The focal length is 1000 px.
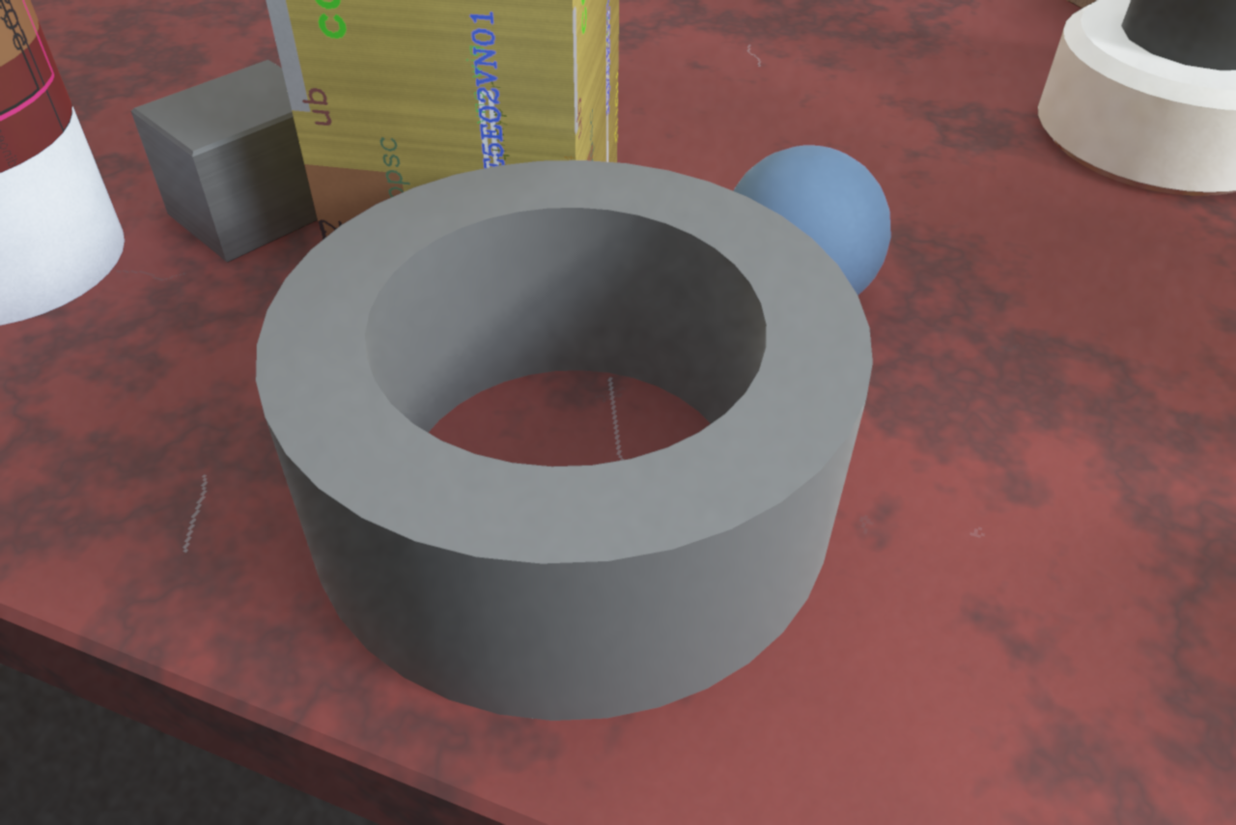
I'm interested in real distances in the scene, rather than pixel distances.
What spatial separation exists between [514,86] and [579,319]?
55 millimetres

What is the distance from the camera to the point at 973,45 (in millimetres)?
386

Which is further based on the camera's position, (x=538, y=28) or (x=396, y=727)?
(x=538, y=28)

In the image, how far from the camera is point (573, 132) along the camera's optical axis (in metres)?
0.232

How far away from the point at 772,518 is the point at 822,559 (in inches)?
1.92

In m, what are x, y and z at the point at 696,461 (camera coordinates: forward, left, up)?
(0.165, -0.013, -0.008)

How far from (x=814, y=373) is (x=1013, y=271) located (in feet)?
0.433

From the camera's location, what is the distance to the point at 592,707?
182mm

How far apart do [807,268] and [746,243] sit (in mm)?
14

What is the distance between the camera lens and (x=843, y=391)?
178 millimetres

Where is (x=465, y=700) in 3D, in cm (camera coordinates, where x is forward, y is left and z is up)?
(18.5, 2.8, -5.3)

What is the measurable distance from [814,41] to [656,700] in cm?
29.1

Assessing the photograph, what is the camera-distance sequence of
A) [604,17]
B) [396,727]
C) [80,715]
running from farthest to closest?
[80,715] → [604,17] → [396,727]

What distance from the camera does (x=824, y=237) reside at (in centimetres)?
23.8

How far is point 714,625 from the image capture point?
0.570 ft

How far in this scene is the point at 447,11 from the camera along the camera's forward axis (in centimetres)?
21.6

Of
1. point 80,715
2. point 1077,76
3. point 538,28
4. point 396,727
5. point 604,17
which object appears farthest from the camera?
point 80,715

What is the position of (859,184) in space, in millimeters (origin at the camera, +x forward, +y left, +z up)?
(242, -59, 55)

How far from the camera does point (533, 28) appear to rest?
0.709 feet

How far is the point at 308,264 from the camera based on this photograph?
0.664ft

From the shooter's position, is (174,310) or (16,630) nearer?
(16,630)

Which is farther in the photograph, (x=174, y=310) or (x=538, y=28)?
(x=174, y=310)

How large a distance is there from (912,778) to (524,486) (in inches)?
3.43
